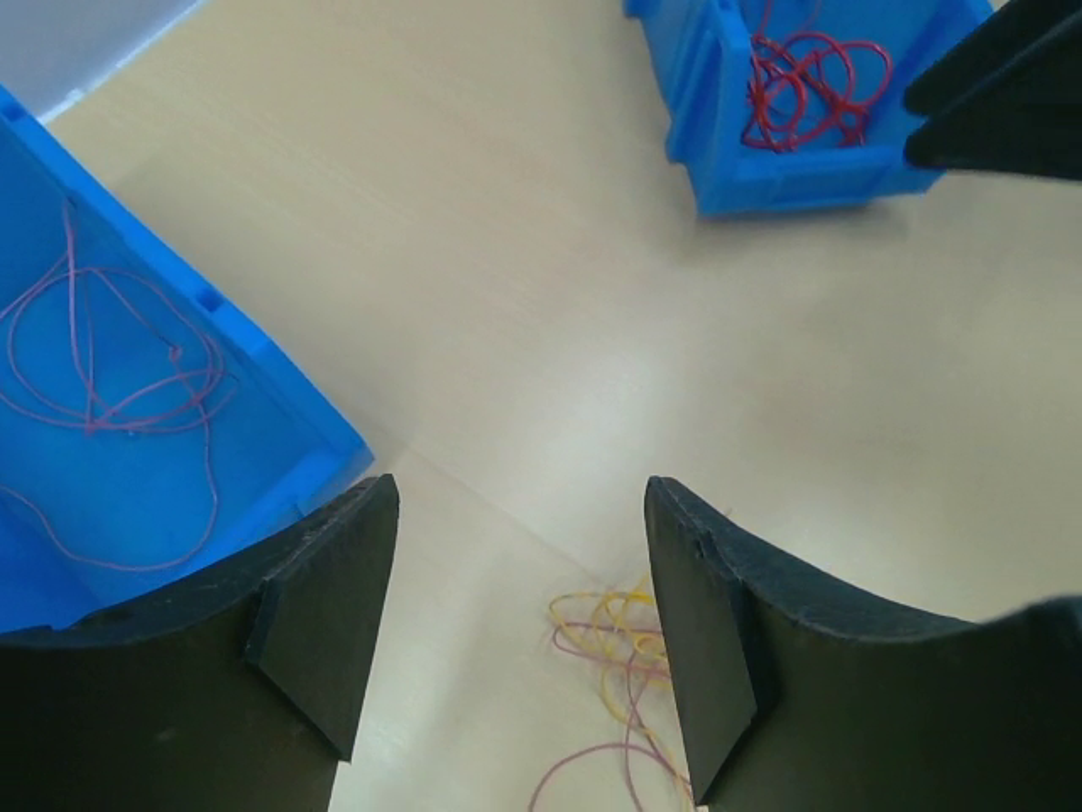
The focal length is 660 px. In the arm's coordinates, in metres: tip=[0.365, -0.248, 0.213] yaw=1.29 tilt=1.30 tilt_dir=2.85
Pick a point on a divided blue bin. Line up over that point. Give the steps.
Divided blue bin: at (700, 38)
Going straight down, the gripper lands at: (521, 604)
Error right in the picture ≈ 0.096 m
Error up in the picture ≈ 0.286 m
Picture right, in the arm's axes = (cos(yaw), sin(yaw)) = (cos(1.29), sin(1.29)) = (0.277, 0.961)
Picture up, in the arm's axes = (-sin(yaw), cos(yaw)) = (-0.961, 0.277)
Move = error right * picture right + error up * picture up = 0.096 * (0.277, 0.961) + 0.286 * (-0.961, 0.277) = (-0.248, 0.171) m
New position = tip + move = (0.365, -0.248) + (-0.248, 0.171) = (0.117, -0.077) m
Length of the move = sqrt((-0.248)^2 + 0.171^2) = 0.301 m
Lined up before moving (within 0.02 m)? 0.301 >= 0.02, so no
